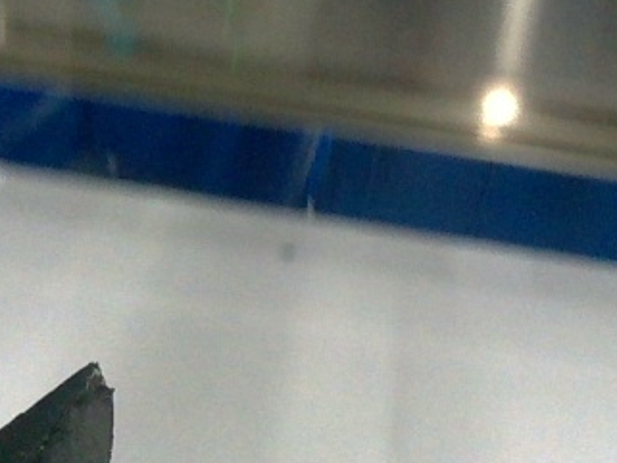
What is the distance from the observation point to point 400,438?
31.0cm

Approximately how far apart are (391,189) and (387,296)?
31.0 cm

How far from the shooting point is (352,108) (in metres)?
0.326

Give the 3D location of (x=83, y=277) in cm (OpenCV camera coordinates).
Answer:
(-10.3, 2.1, 36.7)

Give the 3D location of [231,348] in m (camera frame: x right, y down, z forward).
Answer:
(-0.032, 0.051, 0.340)

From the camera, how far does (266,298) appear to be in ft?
1.194

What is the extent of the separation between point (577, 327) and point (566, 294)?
2.3cm

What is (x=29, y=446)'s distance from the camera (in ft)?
0.275

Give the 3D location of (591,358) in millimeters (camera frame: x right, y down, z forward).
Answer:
(131, 59, 349)

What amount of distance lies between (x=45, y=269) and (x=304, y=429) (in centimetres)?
14.7

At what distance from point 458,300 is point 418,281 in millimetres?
22

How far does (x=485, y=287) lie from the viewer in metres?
0.381

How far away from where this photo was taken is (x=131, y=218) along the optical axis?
0.401 m

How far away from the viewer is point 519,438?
0.313 meters

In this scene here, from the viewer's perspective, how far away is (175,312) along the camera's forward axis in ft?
1.162

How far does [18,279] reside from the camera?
36.3 centimetres

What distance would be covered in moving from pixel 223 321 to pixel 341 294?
57 mm
